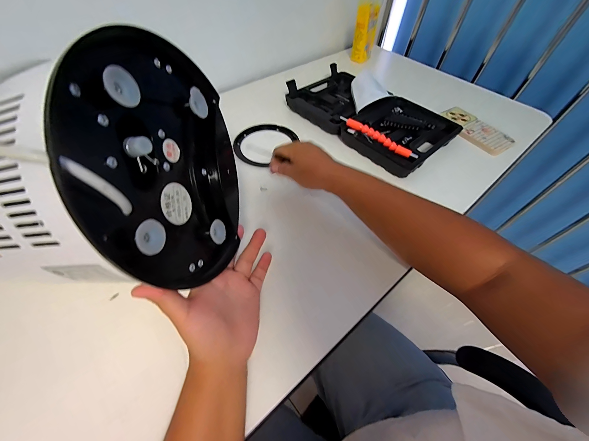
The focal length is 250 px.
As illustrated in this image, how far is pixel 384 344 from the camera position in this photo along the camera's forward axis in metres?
0.470

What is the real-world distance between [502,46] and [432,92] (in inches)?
8.03

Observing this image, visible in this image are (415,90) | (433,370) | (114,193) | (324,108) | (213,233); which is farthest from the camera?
(415,90)

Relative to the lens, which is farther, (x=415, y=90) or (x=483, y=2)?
(x=415, y=90)

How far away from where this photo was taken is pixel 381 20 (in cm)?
92.9

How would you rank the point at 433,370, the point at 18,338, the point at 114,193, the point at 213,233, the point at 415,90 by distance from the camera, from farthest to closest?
the point at 415,90
the point at 433,370
the point at 18,338
the point at 213,233
the point at 114,193

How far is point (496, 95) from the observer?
27.67 inches

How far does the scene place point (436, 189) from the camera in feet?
2.149

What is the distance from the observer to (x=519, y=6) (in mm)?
669

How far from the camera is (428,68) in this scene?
2.689 feet

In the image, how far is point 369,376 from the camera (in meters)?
0.438

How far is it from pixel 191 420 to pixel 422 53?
1145mm

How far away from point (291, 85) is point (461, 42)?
0.620 meters

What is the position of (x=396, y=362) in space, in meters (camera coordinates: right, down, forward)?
(0.183, 0.254, 0.446)

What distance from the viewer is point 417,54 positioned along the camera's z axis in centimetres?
89.4

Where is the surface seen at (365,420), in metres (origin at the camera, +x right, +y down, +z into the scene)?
(0.115, 0.325, 0.405)

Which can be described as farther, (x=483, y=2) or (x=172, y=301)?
(x=483, y=2)

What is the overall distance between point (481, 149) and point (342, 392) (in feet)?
1.886

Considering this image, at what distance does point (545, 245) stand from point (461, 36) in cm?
100.0

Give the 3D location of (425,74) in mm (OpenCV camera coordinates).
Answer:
(448, -500, 856)

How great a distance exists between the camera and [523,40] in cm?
70.0

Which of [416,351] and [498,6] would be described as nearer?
[416,351]

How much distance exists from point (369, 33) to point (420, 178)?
0.463 meters
